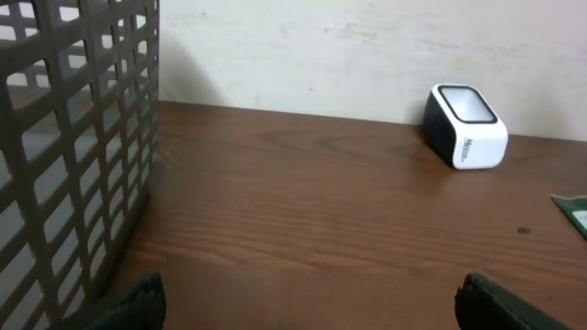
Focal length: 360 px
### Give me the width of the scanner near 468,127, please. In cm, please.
Width-wise, the scanner near 468,127 comes in at 13.9 centimeters.

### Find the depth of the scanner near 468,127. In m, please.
The scanner near 468,127 has a depth from the camera of 0.480 meters.

